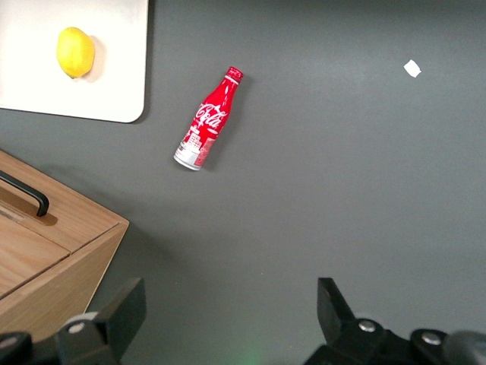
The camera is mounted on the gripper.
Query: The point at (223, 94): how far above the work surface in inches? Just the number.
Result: 1.8
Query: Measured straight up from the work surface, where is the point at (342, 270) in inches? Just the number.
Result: 0.0
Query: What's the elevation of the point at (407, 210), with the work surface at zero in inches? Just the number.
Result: 0.0
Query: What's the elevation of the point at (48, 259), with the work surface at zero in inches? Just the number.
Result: 8.0
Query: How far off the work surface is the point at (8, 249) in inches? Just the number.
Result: 8.7
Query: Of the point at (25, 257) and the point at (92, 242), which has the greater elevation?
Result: point at (25, 257)
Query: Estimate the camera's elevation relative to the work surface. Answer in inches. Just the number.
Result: 21.8
